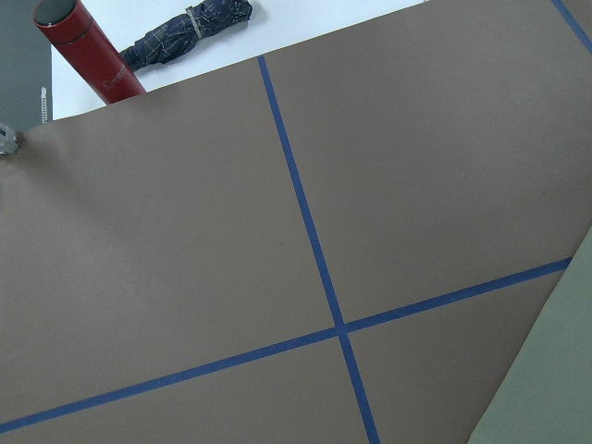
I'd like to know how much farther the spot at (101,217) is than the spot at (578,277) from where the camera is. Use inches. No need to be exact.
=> Approximately 5 inches.
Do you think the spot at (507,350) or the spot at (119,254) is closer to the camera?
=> The spot at (507,350).
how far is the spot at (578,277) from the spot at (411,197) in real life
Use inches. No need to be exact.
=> Approximately 7 inches.
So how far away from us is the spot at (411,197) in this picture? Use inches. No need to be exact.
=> Approximately 20 inches.
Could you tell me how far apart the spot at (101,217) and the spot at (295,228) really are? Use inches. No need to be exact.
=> Approximately 10 inches.
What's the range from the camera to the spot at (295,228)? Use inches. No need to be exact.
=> Approximately 20 inches.
